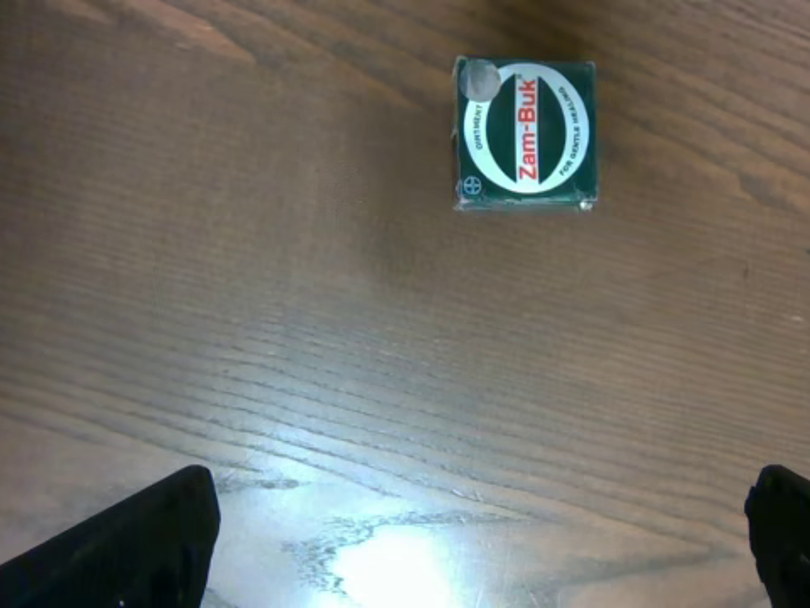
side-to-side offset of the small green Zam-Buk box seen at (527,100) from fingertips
Close to 2.0 cm right.

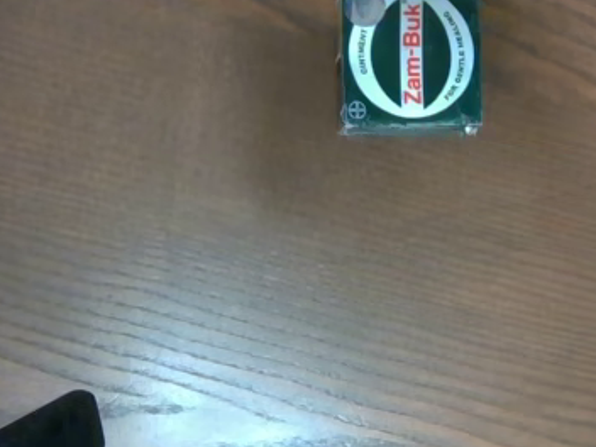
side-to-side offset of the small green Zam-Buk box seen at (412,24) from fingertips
Close to 2.1 cm right.

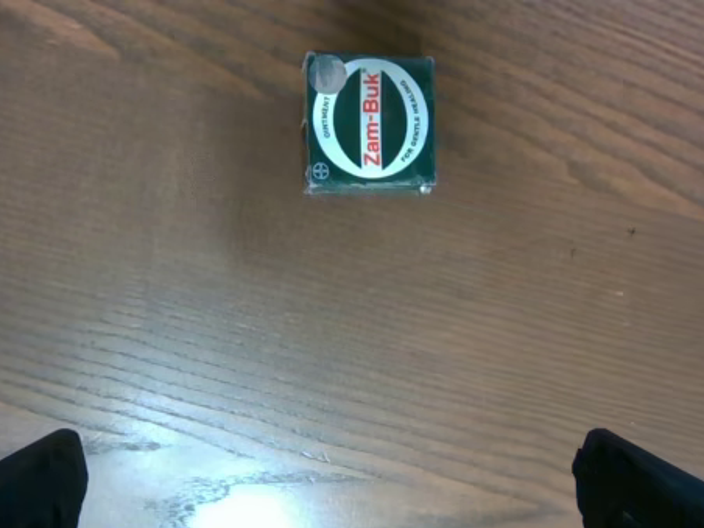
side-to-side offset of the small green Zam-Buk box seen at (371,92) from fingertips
Close to 2.1 cm right.

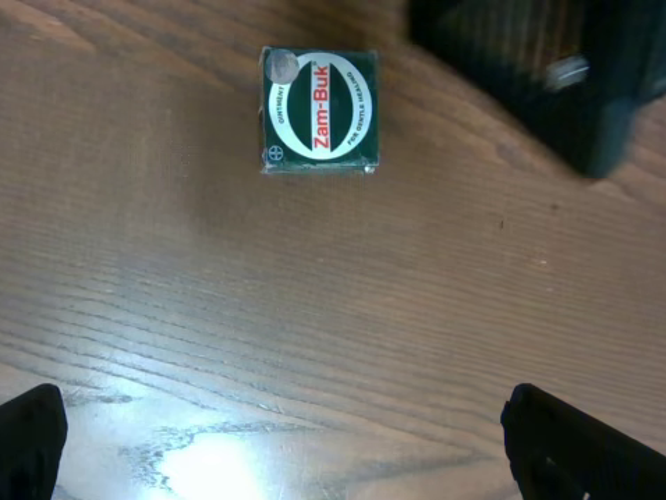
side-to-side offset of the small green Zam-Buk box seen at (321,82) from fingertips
Close to 2.1 cm right.

